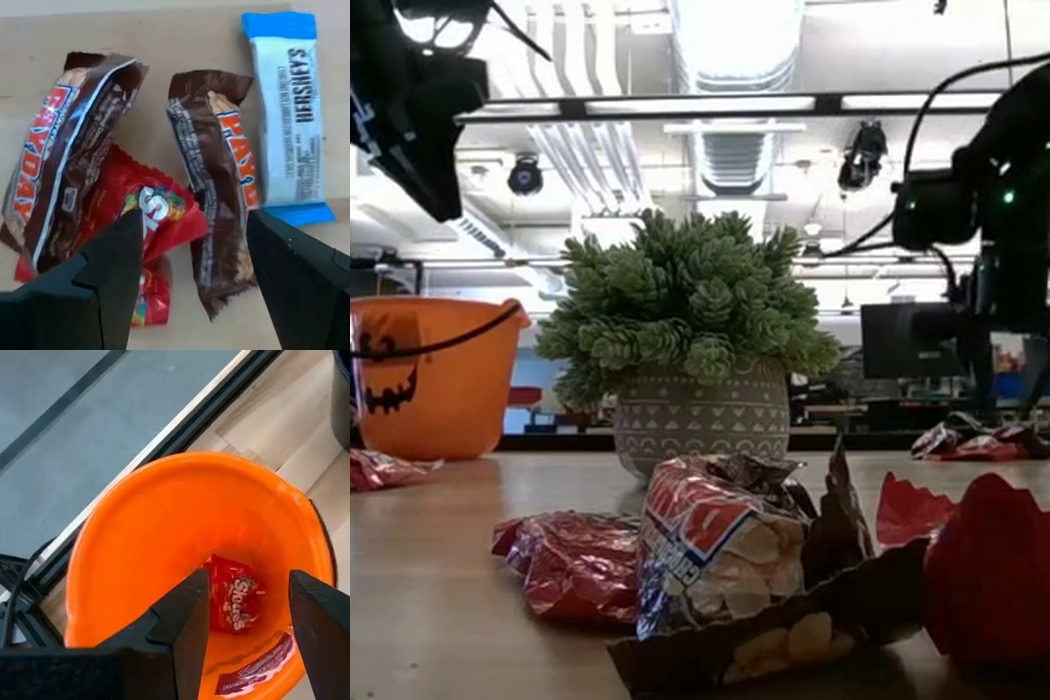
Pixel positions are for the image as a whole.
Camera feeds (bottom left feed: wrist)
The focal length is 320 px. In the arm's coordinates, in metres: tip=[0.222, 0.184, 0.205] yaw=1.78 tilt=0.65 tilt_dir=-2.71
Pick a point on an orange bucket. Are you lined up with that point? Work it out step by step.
Orange bucket: at (190, 516)
Going straight down, the gripper lands at: (267, 606)
Error right in the picture ≈ -0.063 m
Error up in the picture ≈ 0.075 m
Picture right, in the arm's axes = (cos(yaw), sin(yaw)) = (cos(1.78), sin(1.78)) = (-0.208, 0.978)
Picture up, in the arm's axes = (-sin(yaw), cos(yaw)) = (-0.978, -0.208)
Move = error right * picture right + error up * picture up = -0.063 * (-0.208, 0.978) + 0.075 * (-0.978, -0.208) = (-0.060, -0.077) m
Goal = tip + move = (0.222, 0.184) + (-0.060, -0.077) = (0.162, 0.107) m
Distance to move = sqrt((-0.060)^2 + (-0.077)^2) = 0.098 m
Lined up (within 0.02 m)? 0.098 >= 0.02, so no
